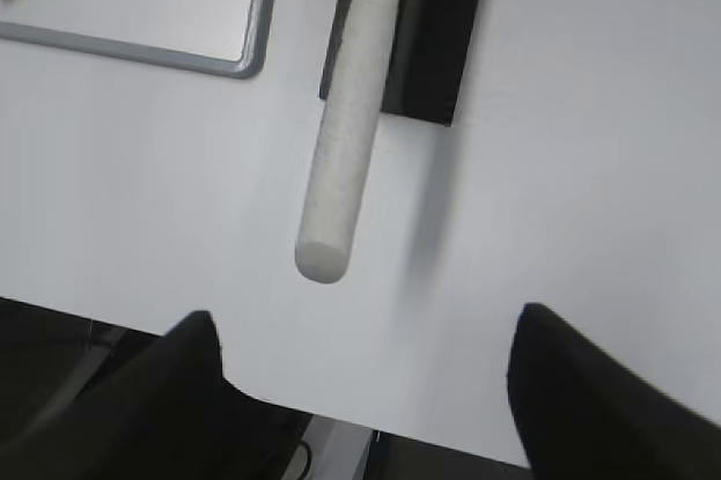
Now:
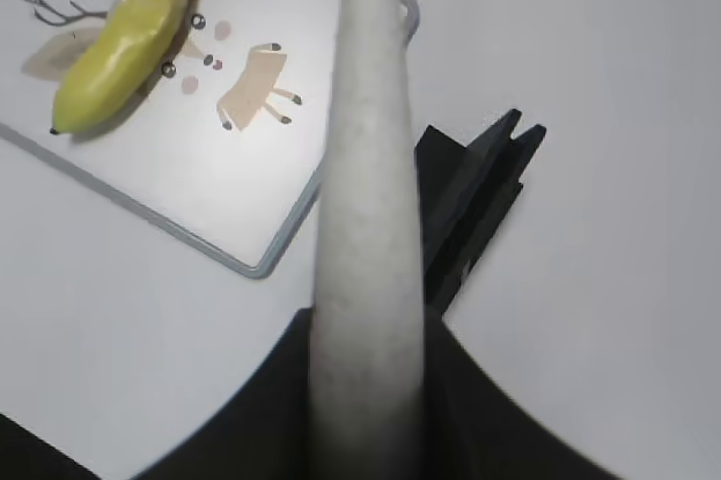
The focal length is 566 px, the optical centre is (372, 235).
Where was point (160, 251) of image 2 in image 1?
[138, 85]
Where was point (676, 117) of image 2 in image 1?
out of view
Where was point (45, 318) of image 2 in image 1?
[55, 199]
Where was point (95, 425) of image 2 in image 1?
[147, 290]
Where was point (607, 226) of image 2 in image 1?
out of view
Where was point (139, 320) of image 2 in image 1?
[147, 167]
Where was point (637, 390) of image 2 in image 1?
out of view
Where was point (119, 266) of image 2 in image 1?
[105, 117]
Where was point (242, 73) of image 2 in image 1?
out of view
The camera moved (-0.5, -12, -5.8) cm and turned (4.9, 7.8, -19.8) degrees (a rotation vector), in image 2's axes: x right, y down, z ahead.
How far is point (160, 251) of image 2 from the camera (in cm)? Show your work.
In image 1: (138, 85)
Lens distortion: small
Corrected for the turn = (138, 85) rotated by (-4.9, -7.8, 19.8) degrees = (112, 42)
Shift in y = 42 - 251 = -209 px
Pixels from centre = 42 - 235 = -193 px
Depth = (focal length * move down - pixels from centre * move ahead) / shift = (566 * (-12) - (-193) * (-5.8)) / (-209) = (-6792 - 1119.4) / (-209) = -7911.4 / (-209) = 37.9 cm
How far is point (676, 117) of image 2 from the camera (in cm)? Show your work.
In image 1: out of view, so can't triangulate
Depth: about 39.8 cm
